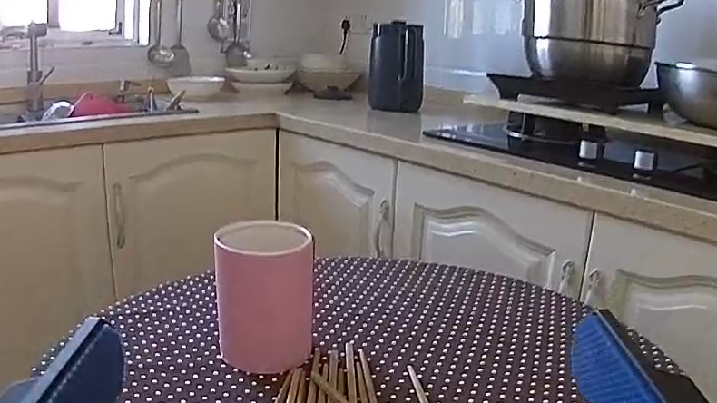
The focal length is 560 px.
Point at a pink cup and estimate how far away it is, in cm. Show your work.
Pixel: (261, 258)
Endpoints: (217, 297), (312, 297)
Size in pixels = 312 − 217 = 95 px
Physical size ≈ 7.7 cm
Distance from the camera = focal length × physical size ÷ size in pixels = 560 × 7.7 ÷ 95 = 45.4 cm
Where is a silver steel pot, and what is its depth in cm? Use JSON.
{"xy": [589, 8], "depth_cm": 92.5}
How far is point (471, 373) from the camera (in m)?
0.444
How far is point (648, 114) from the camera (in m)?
0.931
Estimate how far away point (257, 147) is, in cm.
131.6
